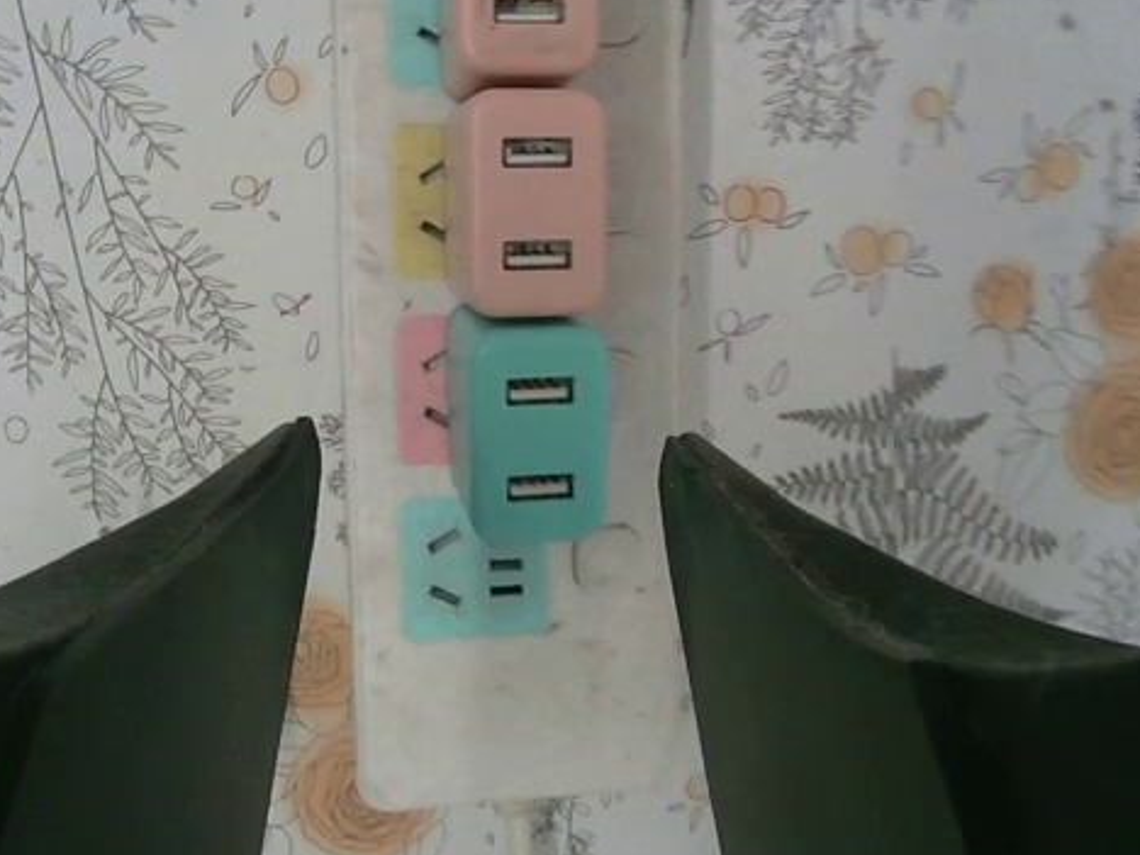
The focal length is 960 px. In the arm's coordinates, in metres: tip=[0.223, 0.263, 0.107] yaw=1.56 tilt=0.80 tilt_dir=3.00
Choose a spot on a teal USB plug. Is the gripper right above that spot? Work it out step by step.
Teal USB plug: at (529, 398)
Going straight down, the gripper lands at: (472, 424)
Offset right in the image ~ 0.010 m
Offset up in the image ~ 0.005 m
Image right, in the arm's axes = (cos(yaw), sin(yaw)) = (cos(1.56), sin(1.56)) = (0.011, 1.000)
Image up, in the arm's axes = (-sin(yaw), cos(yaw)) = (-1.000, 0.011)
Move = offset right * image right + offset up * image up = 0.010 * (0.011, 1.000) + 0.005 * (-1.000, 0.011) = (-0.005, 0.010) m
Goal = tip + move = (0.223, 0.263) + (-0.005, 0.010) = (0.218, 0.273) m
Distance to move = sqrt((-0.005)**2 + 0.010**2) = 0.011 m
Lined up (within 0.02 m)? 0.011 < 0.02, so yes
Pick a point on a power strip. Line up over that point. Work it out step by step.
Power strip: at (539, 695)
Going straight down, the gripper lands at: (472, 424)
Offset right in the image ~ 0.021 m
Offset up in the image ~ -0.074 m
Image right, in the arm's axes = (cos(yaw), sin(yaw)) = (cos(1.56), sin(1.56)) = (0.011, 1.000)
Image up, in the arm's axes = (-sin(yaw), cos(yaw)) = (-1.000, 0.011)
Move = offset right * image right + offset up * image up = 0.021 * (0.011, 1.000) + (-0.074) * (-1.000, 0.011) = (0.074, 0.020) m
Goal = tip + move = (0.223, 0.263) + (0.074, 0.020) = (0.297, 0.283) m
Distance to move = sqrt(0.074**2 + 0.020**2) = 0.077 m
Lined up before moving (within 0.02 m)? 0.077 >= 0.02, so no
